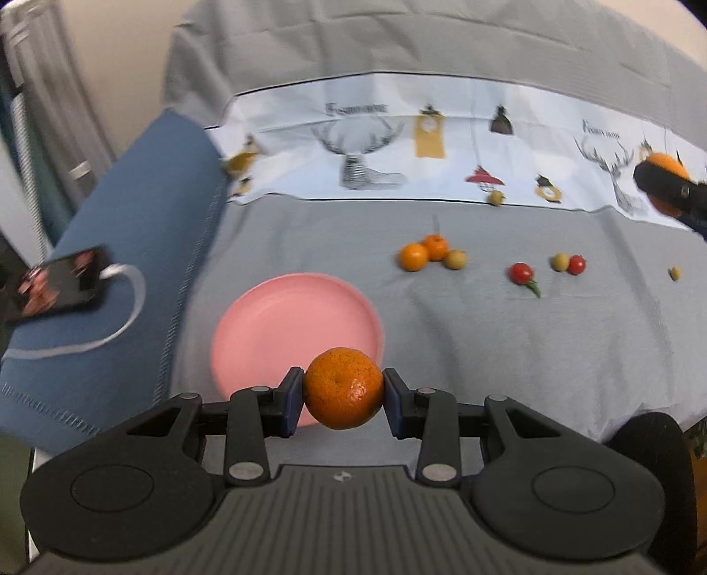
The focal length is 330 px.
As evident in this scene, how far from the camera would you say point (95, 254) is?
276 mm

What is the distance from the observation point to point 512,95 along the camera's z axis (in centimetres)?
55.0

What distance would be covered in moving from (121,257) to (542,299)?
0.552 m

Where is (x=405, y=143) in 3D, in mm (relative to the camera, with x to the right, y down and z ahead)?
(127, -315, 623)

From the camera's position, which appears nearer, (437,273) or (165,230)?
(165,230)

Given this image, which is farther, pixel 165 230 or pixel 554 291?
pixel 554 291

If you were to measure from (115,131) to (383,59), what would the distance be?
84.4 cm

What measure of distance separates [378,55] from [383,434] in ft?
2.088

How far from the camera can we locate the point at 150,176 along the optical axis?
0.404 meters

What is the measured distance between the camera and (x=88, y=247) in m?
0.304

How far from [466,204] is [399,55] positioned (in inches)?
12.71

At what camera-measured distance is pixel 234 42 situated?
472 mm

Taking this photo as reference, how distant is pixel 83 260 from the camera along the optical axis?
271mm

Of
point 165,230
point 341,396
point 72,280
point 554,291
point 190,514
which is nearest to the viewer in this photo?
point 190,514

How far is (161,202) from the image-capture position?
39.2 cm

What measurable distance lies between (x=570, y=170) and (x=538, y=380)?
52.6 cm

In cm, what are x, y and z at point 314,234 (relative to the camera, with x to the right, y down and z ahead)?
(-4.8, -9.7, 51.3)

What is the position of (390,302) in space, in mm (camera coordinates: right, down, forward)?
(61, 9, 434)

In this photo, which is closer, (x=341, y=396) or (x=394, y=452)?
(x=341, y=396)

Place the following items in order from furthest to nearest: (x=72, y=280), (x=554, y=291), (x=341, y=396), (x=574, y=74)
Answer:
1. (x=574, y=74)
2. (x=554, y=291)
3. (x=72, y=280)
4. (x=341, y=396)

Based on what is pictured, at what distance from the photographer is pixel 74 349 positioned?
231 mm

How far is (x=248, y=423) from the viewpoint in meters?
0.080

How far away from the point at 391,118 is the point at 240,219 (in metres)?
0.355
